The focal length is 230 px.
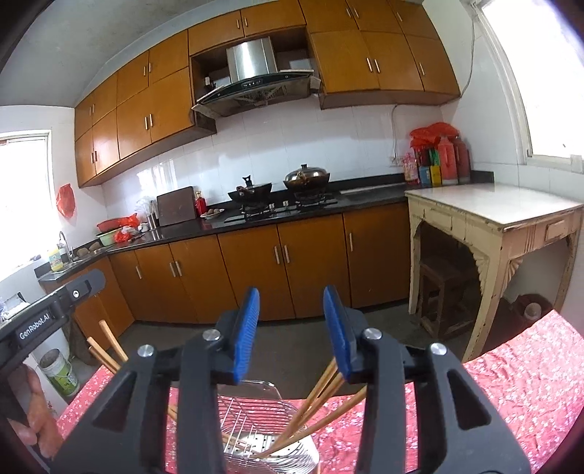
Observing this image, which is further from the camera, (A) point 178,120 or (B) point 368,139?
(B) point 368,139

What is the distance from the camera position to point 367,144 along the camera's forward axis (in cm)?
162.5

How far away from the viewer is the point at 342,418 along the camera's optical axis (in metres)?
0.26

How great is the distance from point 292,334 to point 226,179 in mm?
1315

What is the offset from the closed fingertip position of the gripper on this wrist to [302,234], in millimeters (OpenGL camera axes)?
(60, 53, -1152)

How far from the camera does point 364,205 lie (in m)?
1.21

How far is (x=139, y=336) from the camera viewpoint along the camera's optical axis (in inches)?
56.09

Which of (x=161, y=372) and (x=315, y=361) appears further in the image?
(x=315, y=361)

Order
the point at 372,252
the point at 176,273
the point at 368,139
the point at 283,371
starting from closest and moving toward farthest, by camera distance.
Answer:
1. the point at 283,371
2. the point at 372,252
3. the point at 176,273
4. the point at 368,139

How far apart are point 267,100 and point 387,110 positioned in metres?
0.98

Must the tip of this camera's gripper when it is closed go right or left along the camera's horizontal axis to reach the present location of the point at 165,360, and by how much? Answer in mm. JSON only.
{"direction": "left", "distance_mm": 47}

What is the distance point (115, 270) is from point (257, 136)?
166.9 centimetres

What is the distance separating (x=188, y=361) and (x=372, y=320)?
1472 mm

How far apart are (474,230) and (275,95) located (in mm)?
1505

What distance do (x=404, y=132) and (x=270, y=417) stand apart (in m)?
2.01

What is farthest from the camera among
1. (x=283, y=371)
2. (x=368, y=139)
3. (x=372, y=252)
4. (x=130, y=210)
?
(x=130, y=210)

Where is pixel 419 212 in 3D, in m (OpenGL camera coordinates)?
(0.657, 0.130, -1.016)

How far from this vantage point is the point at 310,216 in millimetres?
1250

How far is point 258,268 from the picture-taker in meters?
1.36

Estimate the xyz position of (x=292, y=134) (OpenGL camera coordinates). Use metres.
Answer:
(0.013, 0.822, -1.649)

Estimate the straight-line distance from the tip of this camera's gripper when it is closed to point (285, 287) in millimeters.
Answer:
1294

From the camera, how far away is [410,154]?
1538 millimetres

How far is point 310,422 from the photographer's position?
10.37 inches

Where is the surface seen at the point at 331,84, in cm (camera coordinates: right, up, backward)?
(25.7, 99.2, -118.3)

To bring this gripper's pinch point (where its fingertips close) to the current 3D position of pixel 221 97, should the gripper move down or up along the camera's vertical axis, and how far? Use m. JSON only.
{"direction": "up", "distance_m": 0.945}

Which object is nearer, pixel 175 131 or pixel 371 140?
pixel 175 131

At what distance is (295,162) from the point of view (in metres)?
1.71
